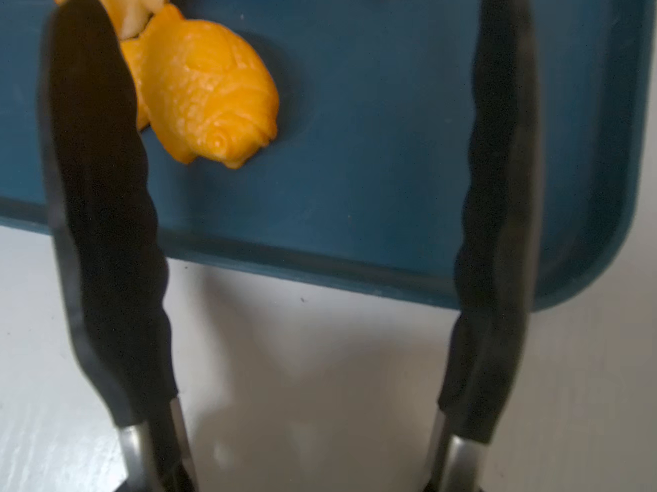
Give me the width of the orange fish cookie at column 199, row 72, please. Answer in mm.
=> 48 mm.
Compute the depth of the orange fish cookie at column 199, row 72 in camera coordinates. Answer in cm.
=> 9.6 cm.
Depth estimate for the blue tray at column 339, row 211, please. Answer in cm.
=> 10.6 cm.
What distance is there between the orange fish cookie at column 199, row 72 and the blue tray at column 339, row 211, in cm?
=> 5.6 cm.
